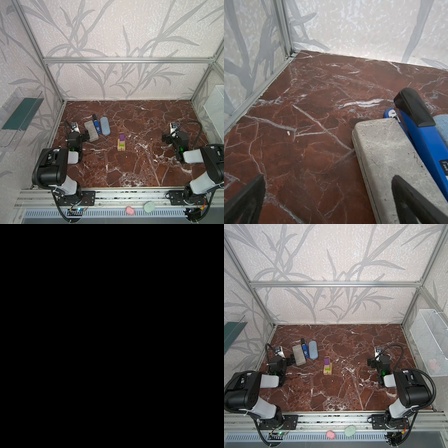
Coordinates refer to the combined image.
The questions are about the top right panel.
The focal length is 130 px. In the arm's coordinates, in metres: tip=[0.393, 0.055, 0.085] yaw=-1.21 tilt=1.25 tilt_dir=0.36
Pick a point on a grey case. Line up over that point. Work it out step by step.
Grey case: pixel (389, 155)
Going straight down, the gripper lands at: (328, 206)
Error right in the image ≈ 0.074 m
Error up in the image ≈ 0.041 m
Image right, in the arm's axes = (cos(yaw), sin(yaw)) = (cos(-1.21), sin(-1.21)) = (0.353, -0.936)
Image up, in the arm's axes = (-sin(yaw), cos(yaw)) = (0.936, 0.353)
Move = error right × image right + error up × image up = 0.074 × (0.353, -0.936) + 0.041 × (0.936, 0.353) = (0.064, -0.055) m
New position = tip + move = (0.393, 0.055) + (0.064, -0.055) = (0.457, 0.000) m
Length of the move = √(0.064² + (-0.055)²) = 0.084 m
Lined up before the move (within 0.02 m)? 0.084 ≥ 0.02, so no
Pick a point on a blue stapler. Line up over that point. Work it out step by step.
Blue stapler: pixel (430, 144)
Going straight down, the gripper lands at: (328, 206)
Error right in the image ≈ 0.122 m
Error up in the image ≈ 0.048 m
Image right, in the arm's axes = (cos(yaw), sin(yaw)) = (cos(-1.21), sin(-1.21)) = (0.353, -0.936)
Image up, in the arm's axes = (-sin(yaw), cos(yaw)) = (0.936, 0.353)
Move = error right × image right + error up × image up = 0.122 × (0.353, -0.936) + 0.048 × (0.936, 0.353) = (0.088, -0.097) m
New position = tip + move = (0.393, 0.055) + (0.088, -0.097) = (0.481, -0.042) m
Length of the move = √(0.088² + (-0.097)²) = 0.131 m
Lined up before the move (within 0.02 m)? 0.131 ≥ 0.02, so no
